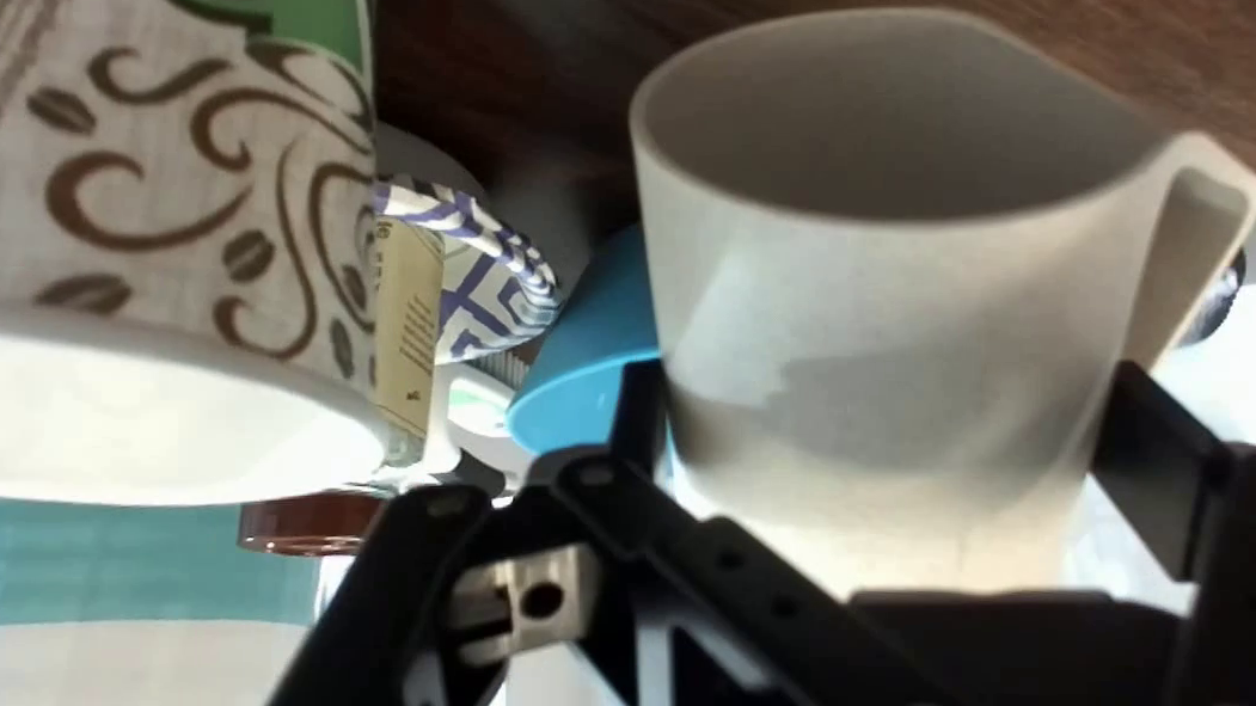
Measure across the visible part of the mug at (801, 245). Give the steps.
Physical span ≈ 8.5 cm
Edge pixels: (634, 154), (1100, 408)
Apparent span = √((1100 − 634)² + (408 − 154)²) = 531 px
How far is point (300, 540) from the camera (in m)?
0.232
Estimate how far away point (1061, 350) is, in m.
0.127
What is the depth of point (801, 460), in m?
0.137
